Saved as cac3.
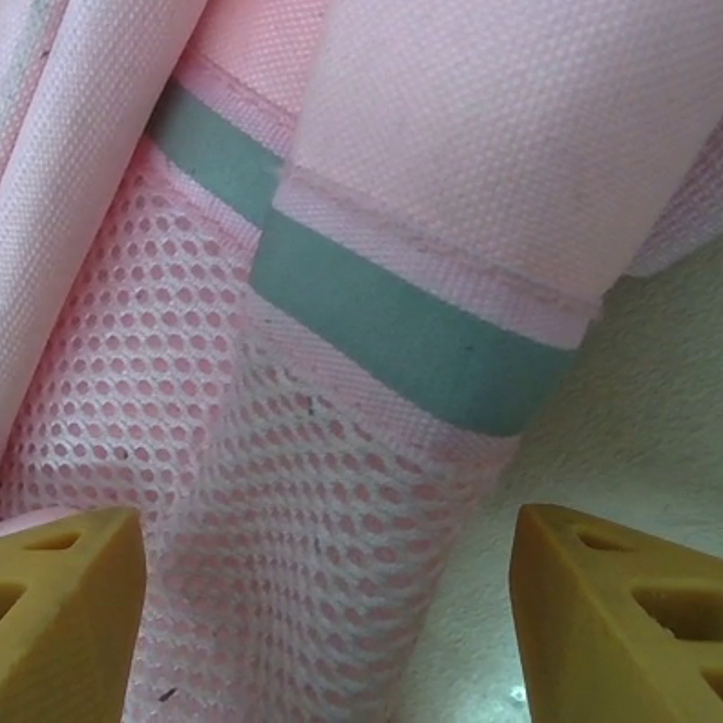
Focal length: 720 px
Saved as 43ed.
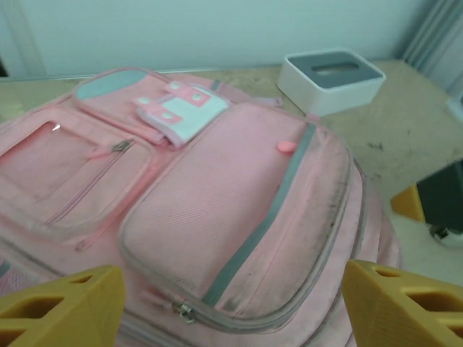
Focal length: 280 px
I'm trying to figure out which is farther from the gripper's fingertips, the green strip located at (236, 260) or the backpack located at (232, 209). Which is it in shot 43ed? the backpack
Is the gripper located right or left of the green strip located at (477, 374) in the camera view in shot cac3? left
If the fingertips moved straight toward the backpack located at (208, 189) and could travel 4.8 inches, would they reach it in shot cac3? yes
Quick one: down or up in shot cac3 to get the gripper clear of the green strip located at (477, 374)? down
